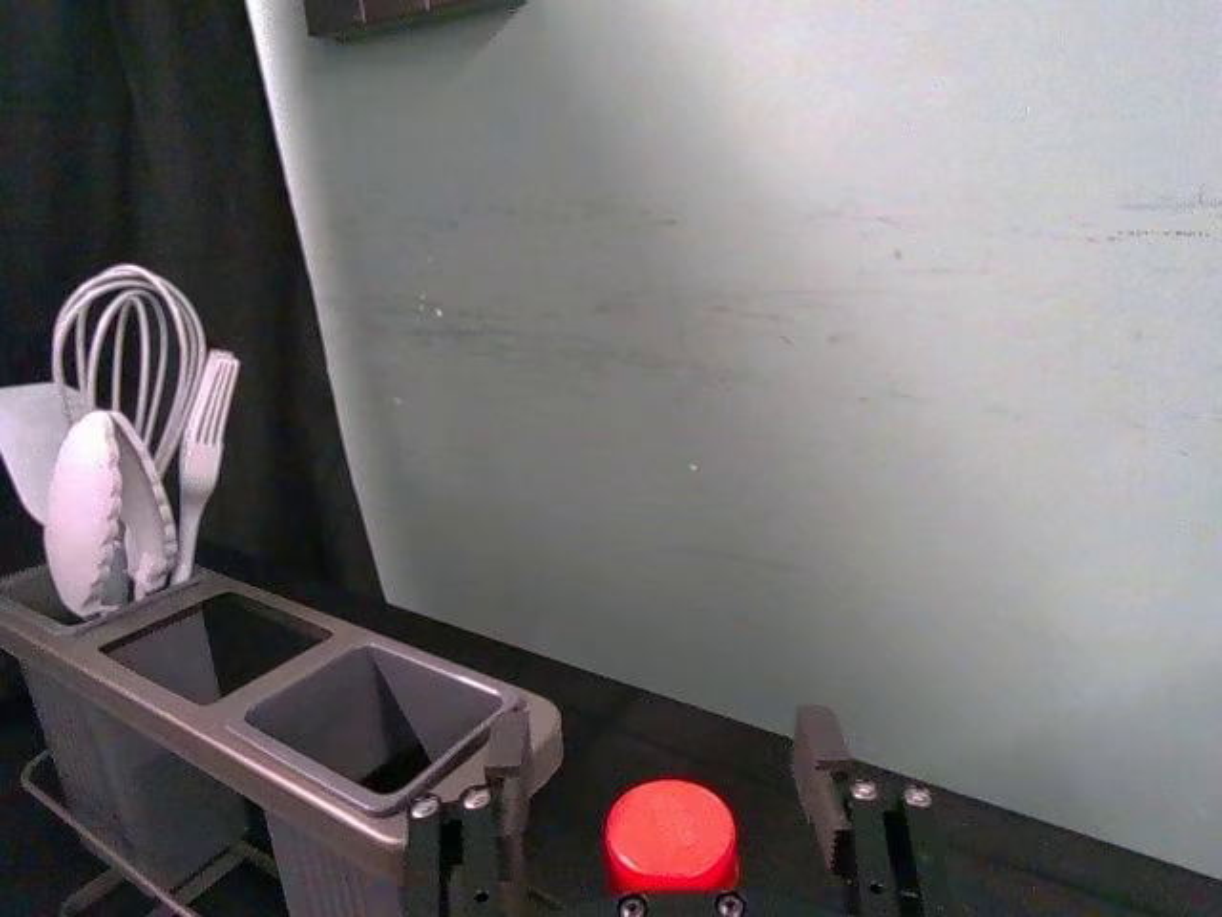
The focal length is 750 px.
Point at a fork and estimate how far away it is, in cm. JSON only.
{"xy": [209, 430], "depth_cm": 25.8}
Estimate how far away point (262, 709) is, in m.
0.205
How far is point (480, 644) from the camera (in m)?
0.528
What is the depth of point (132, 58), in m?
0.762
